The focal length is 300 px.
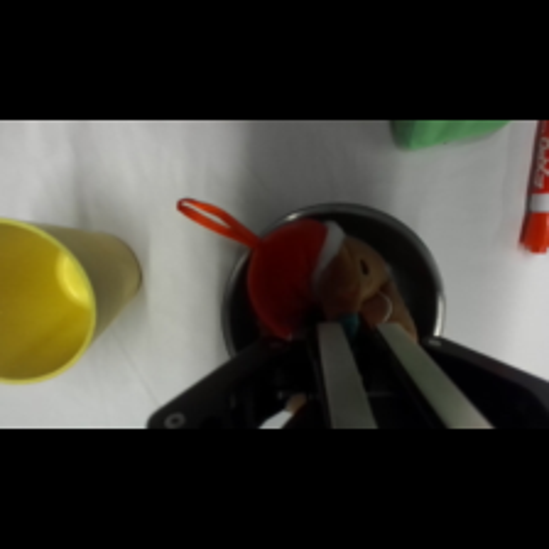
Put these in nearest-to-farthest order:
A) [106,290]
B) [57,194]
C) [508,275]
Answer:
[106,290] < [57,194] < [508,275]

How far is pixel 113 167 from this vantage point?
7.91 inches

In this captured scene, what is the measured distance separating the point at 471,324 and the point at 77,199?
30.9 cm

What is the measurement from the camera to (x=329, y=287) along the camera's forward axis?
5.23 inches

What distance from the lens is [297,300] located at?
133mm

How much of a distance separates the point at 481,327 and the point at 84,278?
0.902ft

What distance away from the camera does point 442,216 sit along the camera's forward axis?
0.715 ft

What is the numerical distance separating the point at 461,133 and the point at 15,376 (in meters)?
0.29

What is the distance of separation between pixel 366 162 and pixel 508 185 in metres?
0.11

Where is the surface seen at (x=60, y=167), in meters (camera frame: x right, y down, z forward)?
(-0.145, -0.075, 0.199)

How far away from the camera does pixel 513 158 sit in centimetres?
21.2

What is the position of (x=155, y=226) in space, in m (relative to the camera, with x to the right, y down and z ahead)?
(-0.085, -0.037, 0.210)

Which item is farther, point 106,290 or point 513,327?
point 513,327

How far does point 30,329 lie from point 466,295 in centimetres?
30.3

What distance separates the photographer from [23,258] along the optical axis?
0.18m

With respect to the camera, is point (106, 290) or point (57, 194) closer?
point (106, 290)

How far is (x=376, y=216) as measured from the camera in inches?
6.19

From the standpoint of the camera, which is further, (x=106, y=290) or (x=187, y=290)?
(x=187, y=290)

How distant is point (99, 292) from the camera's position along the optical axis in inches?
5.68

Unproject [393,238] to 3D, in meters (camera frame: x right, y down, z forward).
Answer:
(0.068, -0.023, 0.171)

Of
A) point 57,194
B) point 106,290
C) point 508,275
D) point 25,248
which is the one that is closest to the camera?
point 106,290

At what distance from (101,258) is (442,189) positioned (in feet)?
0.75

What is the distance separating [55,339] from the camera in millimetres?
183
